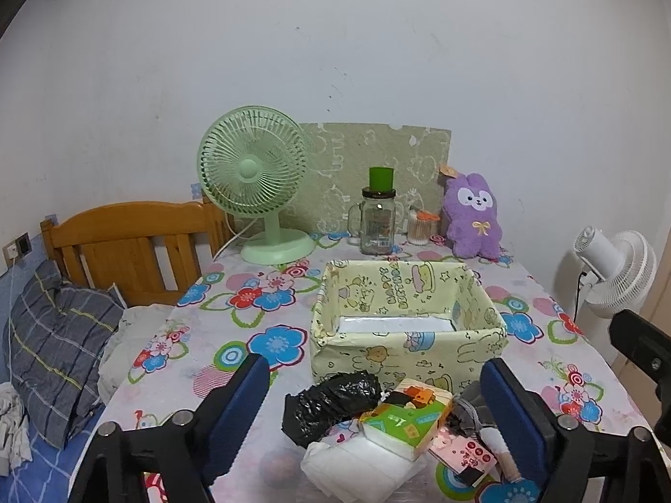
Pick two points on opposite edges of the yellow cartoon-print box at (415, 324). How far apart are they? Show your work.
Actual size ≈ 19.4 cm
Edges: (312, 318), (506, 330)
Size in the image = sqrt((506 - 312)^2 + (330 - 318)^2) = 194 px
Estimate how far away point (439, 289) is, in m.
0.41
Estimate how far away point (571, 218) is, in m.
0.78
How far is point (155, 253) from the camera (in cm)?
74.7
